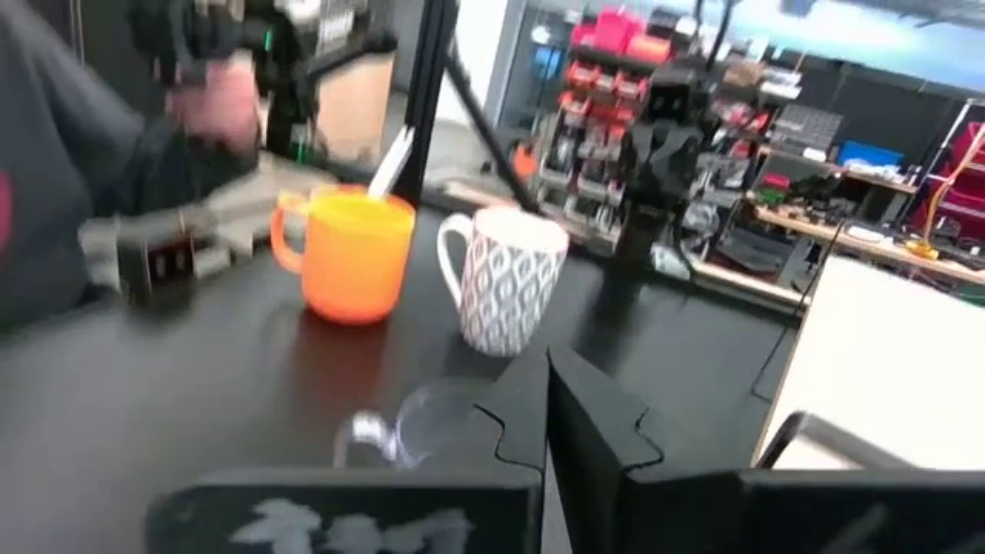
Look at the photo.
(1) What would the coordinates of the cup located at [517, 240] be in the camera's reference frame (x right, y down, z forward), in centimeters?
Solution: (1.9, -3.0, 39.0)
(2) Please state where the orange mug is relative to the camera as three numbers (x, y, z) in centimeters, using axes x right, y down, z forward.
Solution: (-11.2, -1.1, 38.3)
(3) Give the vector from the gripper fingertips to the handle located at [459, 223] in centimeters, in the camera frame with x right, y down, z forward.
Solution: (-4.0, -6.5, 31.7)
